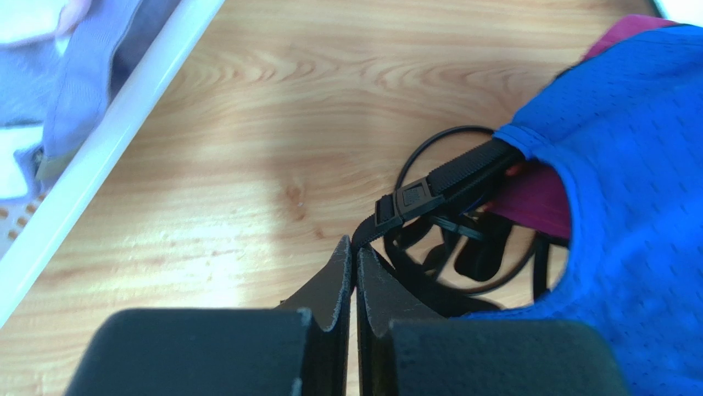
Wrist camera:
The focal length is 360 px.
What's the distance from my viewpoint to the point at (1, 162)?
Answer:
around 15.8 centimetres
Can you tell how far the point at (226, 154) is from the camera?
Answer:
around 25.5 centimetres
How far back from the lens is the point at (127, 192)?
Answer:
around 24.0 centimetres
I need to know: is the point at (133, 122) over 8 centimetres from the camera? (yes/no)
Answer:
yes
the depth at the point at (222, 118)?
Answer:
around 25.3 centimetres
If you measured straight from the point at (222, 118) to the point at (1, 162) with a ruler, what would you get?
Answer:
around 12.1 centimetres
